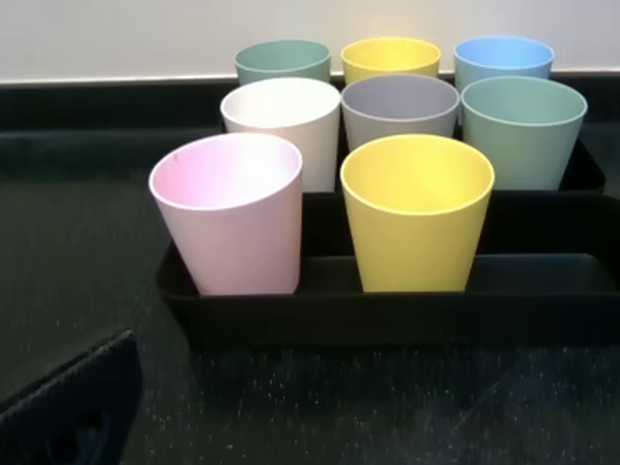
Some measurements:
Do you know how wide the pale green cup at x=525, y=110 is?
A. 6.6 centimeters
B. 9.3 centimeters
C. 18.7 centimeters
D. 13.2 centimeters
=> A
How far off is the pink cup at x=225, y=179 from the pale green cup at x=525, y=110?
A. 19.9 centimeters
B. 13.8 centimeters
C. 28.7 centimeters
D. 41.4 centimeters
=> A
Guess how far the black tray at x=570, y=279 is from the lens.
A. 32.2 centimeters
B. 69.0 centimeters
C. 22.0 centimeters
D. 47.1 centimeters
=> A
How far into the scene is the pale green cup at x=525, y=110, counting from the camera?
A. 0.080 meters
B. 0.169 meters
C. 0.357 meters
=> C
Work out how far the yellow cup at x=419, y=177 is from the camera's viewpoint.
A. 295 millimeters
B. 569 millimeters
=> A
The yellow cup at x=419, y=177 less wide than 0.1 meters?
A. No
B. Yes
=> B
